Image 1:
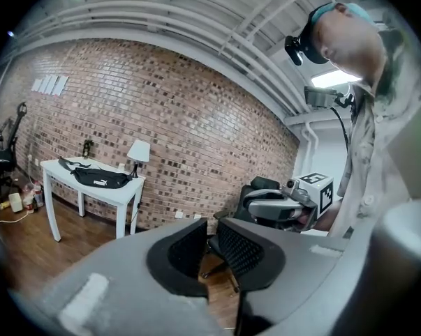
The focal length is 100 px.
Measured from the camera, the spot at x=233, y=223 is 9.3 centimeters away.
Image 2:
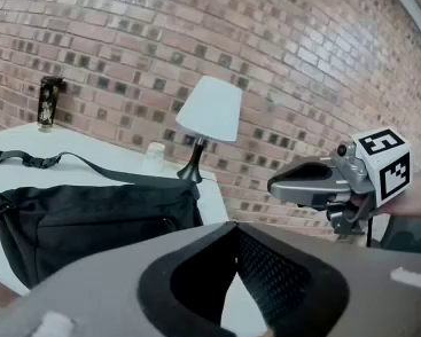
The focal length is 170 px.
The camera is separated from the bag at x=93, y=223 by 25.8 centimeters.
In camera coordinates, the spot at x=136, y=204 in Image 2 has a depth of 34.5 centimeters.
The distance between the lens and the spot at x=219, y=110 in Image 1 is 126.6 centimeters.
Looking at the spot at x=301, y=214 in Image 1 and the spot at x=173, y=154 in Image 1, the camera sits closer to the spot at x=301, y=214 in Image 1.
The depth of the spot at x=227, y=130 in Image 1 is 135.1 centimeters.
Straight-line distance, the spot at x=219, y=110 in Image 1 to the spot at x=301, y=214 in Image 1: 139.7 centimeters.
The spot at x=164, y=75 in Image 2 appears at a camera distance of 60.2 centimeters.
